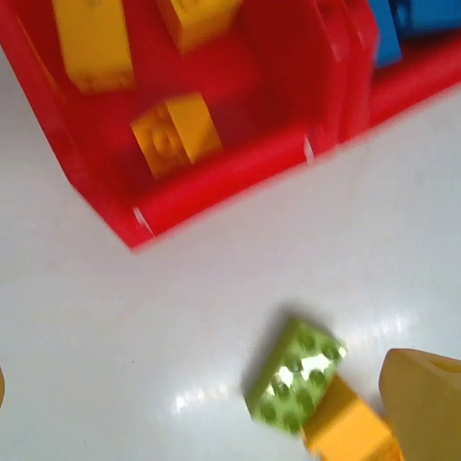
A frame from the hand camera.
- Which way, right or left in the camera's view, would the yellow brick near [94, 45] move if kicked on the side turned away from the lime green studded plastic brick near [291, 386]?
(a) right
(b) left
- (a) right
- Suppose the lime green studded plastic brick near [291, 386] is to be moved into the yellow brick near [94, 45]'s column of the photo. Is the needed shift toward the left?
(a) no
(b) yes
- (b) yes
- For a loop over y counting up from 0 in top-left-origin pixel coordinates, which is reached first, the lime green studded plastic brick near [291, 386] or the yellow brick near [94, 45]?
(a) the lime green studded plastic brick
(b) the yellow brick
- (b) the yellow brick
